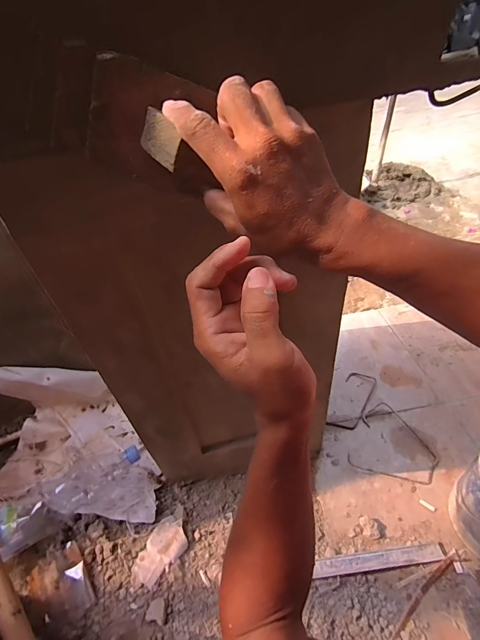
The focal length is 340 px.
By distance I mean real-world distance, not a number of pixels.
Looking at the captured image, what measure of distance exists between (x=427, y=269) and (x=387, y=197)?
1981 millimetres

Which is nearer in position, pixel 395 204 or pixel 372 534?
pixel 372 534

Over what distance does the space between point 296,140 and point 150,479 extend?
746 mm

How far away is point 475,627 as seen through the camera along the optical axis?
0.573 m

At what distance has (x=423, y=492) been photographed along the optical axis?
72.8cm

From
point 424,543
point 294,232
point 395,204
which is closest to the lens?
point 294,232

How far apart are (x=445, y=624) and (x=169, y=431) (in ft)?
1.854

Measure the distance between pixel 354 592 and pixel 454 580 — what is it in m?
0.182

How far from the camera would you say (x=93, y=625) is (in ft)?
1.822

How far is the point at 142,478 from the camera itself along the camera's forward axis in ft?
2.458

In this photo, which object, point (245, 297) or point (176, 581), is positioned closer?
point (245, 297)

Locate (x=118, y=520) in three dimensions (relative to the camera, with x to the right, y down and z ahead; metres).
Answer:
(-0.236, 0.389, 0.667)

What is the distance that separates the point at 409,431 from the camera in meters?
0.824

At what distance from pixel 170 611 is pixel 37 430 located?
1.560ft

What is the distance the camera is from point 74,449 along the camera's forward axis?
754mm

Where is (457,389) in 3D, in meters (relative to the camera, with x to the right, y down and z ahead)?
(0.557, 0.179, 0.883)

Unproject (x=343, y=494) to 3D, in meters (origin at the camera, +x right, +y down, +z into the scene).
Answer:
(0.223, 0.375, 0.741)

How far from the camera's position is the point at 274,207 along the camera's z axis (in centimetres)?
22.5

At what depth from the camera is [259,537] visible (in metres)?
0.282

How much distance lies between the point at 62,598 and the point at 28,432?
352mm

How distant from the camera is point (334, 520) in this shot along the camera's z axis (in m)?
0.710

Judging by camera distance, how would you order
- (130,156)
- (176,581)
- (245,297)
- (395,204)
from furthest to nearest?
(395,204)
(176,581)
(130,156)
(245,297)

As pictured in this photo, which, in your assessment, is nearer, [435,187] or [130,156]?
[130,156]
